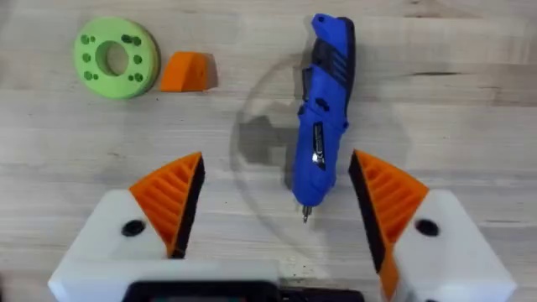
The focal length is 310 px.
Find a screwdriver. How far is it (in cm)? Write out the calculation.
Position in the image: (323, 118)
Edge pixels: (313, 206), (335, 16)
Size in pixels = sqrt((335 - 313)^2 + (206 - 16)^2) = 191 px
Physical size ≈ 19.9 cm
Depth = focal length * physical size / size in pixels = 310 * 19.9 / 191 = 32.3 cm
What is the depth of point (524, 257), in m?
0.380
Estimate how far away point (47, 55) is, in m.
0.358
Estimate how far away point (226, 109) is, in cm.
36.0
